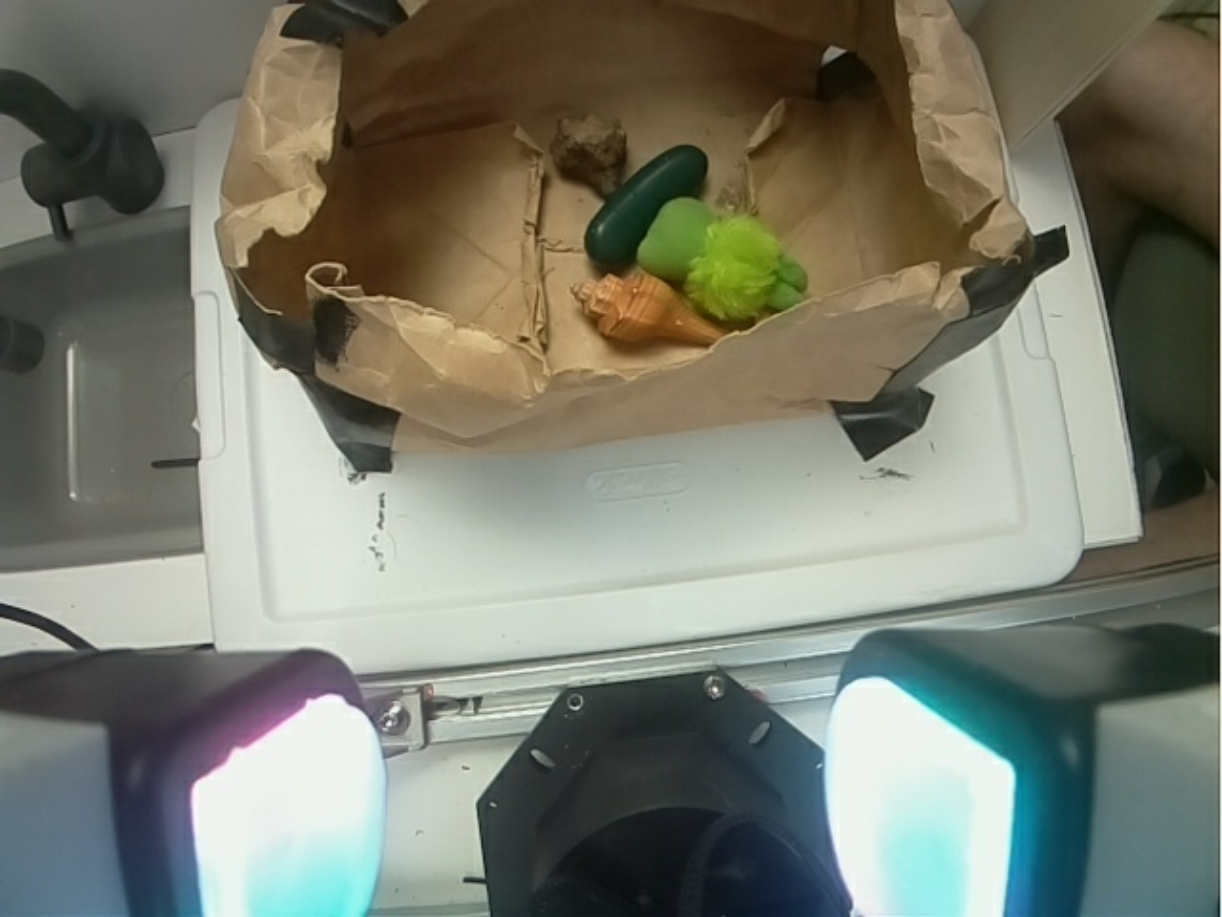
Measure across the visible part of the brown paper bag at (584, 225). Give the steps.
Actual size ≈ 24.1 cm
Edges: (220, 243), (1010, 204)
Size in the image = √((1010 - 220)² + (243 - 204)²) = 791 px
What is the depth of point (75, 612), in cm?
30.1
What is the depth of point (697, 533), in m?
0.29
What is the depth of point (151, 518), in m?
0.31
